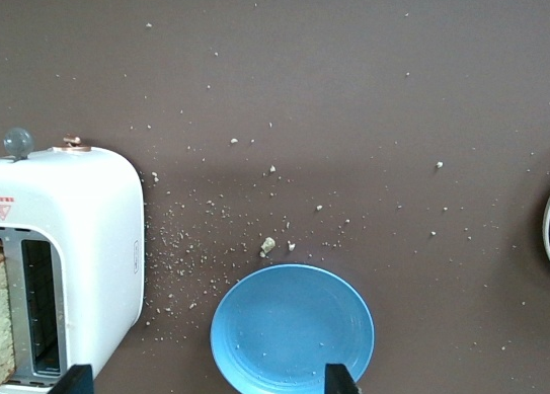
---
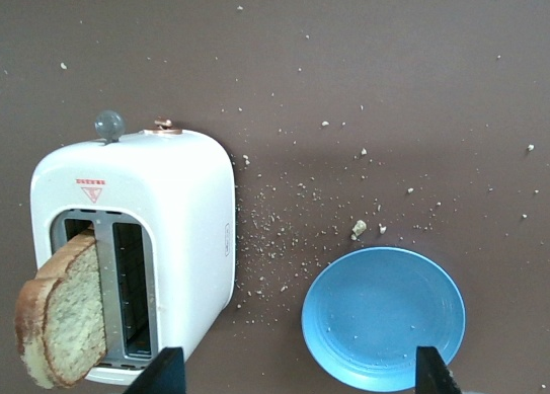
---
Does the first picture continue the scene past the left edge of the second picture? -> no
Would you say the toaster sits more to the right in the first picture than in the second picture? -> no
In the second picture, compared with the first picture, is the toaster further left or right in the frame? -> right
